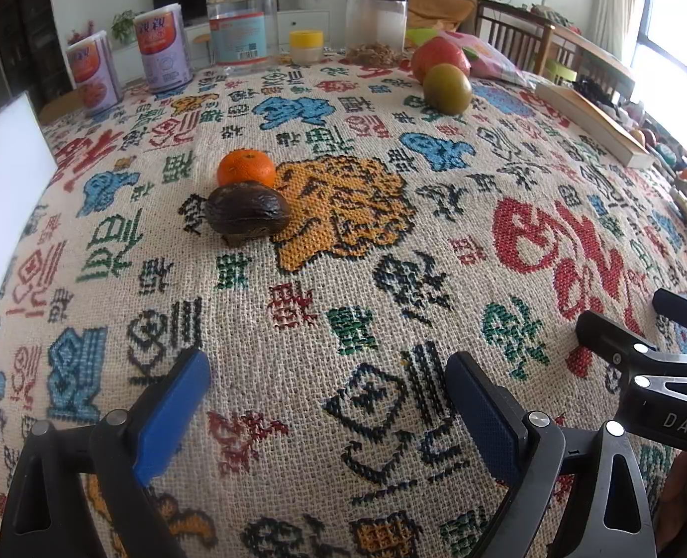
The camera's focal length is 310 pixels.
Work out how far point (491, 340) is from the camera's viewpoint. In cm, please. 12.3 cm
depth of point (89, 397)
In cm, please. 9.4 cm
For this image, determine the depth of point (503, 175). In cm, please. 18.8 cm
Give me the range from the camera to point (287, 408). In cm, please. 10.5 cm
